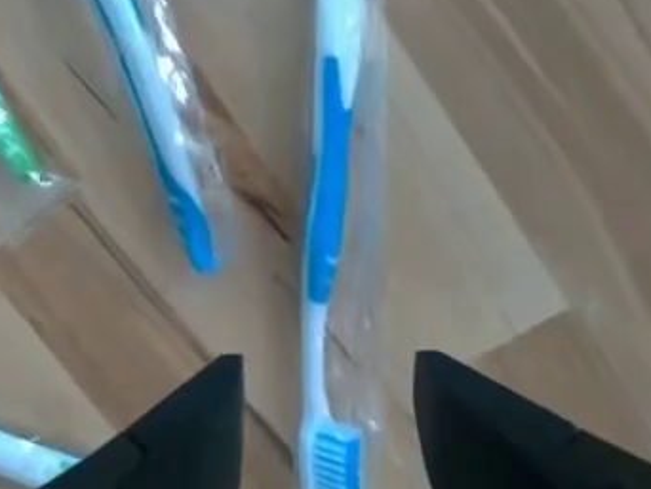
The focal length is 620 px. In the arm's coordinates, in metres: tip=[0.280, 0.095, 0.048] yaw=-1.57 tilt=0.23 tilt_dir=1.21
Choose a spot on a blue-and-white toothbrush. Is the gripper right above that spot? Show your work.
Blue-and-white toothbrush: pixel (324, 269)
Going straight down, the gripper lands at: (368, 281)
Error right in the picture ≈ -0.010 m
Error up in the picture ≈ 0.004 m
Picture right, in the arm's axes = (cos(yaw), sin(yaw)) = (cos(-1.57), sin(-1.57)) = (0.001, -1.000)
Picture up, in the arm's axes = (-sin(yaw), cos(yaw)) = (1.000, 0.001)
Move = error right · picture right + error up · picture up = -0.010 · (0.001, -1.000) + 0.004 · (1.000, 0.001) = (0.004, 0.010) m
Target = tip + move = (0.280, 0.095) + (0.004, 0.010) = (0.284, 0.105) m
Length of the move = √(0.004² + 0.010²) = 0.011 m
Lined up (within 0.02 m)? 0.011 < 0.02, so yes
